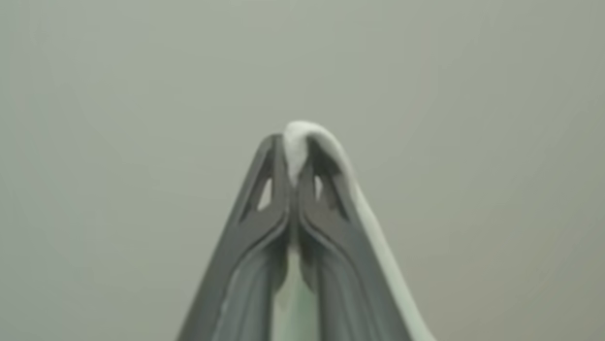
Seen from the camera, the spot at pixel (401, 72) lies at a depth of thirty-nine centimetres.
Looking at the spot at pixel (526, 103) and the spot at pixel (321, 11), what sits nearer the lens is the spot at pixel (321, 11).
From the look of it, the spot at pixel (41, 310) is thirty-eight centimetres from the camera.
Depth comparison of the spot at pixel (87, 298) and the spot at pixel (40, 107): the farther is the spot at pixel (87, 298).
The vector from the spot at pixel (416, 2) to the spot at pixel (41, 310) has a length of thirty-nine centimetres.
From the lens, the spot at pixel (416, 2) is about thirty-seven centimetres away.
